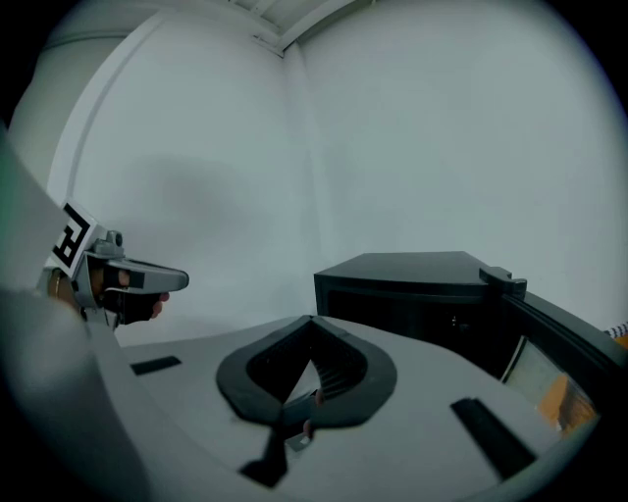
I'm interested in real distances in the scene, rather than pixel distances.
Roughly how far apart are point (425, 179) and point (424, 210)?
0.358 ft

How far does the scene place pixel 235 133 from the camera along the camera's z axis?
508mm

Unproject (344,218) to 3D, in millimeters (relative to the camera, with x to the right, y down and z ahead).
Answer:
(136, -132, 642)

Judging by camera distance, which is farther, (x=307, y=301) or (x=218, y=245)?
(x=307, y=301)

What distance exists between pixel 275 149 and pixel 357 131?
1.354 ft

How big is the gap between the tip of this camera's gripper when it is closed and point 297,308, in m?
0.703

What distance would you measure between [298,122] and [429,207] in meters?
0.790

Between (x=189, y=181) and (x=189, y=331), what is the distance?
0.515 m

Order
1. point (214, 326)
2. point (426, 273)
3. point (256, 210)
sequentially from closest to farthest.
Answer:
point (426, 273)
point (214, 326)
point (256, 210)

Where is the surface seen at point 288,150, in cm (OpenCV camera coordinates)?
(-14.1, -54.6, 73.7)

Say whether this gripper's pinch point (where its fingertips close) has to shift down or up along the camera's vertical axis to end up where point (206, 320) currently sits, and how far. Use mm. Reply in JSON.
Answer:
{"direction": "down", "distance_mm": 203}

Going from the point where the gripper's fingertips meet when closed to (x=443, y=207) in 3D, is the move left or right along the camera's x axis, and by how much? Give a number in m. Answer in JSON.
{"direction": "right", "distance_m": 0.444}

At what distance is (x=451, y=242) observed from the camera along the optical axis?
39.5 centimetres

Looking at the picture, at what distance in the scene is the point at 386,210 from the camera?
0.531 metres

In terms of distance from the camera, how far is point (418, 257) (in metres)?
0.396

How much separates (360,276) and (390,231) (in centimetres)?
33.3

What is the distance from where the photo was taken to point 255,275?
589 millimetres

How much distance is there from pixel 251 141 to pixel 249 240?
46.2 centimetres

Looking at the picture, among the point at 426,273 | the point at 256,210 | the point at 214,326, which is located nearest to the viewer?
the point at 426,273

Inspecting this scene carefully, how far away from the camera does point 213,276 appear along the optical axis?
18.22 inches

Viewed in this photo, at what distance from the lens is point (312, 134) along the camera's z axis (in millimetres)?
660

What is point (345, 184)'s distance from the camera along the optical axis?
2.018 ft

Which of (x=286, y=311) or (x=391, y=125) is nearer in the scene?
(x=391, y=125)

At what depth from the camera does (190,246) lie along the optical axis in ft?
1.339

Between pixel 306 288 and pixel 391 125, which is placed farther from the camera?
pixel 306 288

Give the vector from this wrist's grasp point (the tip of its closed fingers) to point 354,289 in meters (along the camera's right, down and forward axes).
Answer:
(0.087, 0.030, 0.175)

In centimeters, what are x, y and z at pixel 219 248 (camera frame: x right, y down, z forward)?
(-34.4, 0.3, 48.3)
